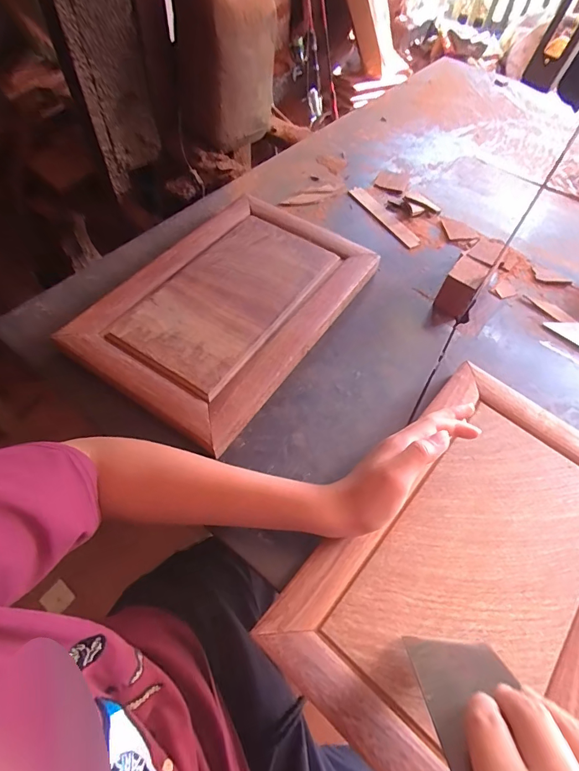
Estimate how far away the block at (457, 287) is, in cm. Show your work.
Edge pixels: (475, 260), (442, 315)
Physical span ≈ 8.7 cm
Span in the image = √((475 - 442)² + (315 - 260)²) = 64 px
Focal length ≈ 400 px
Distance = focal length · physical span / span in the image = 400 · 8.7 / 64 = 54.4 cm
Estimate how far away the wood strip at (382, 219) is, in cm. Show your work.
Edge pixels: (353, 188), (417, 246)
Physical span ≈ 14.6 cm
Span in the image = √((417 - 353)² + (246 - 188)²) = 86 px
Distance = focal length · physical span / span in the image = 400 · 14.6 / 86 = 67.9 cm
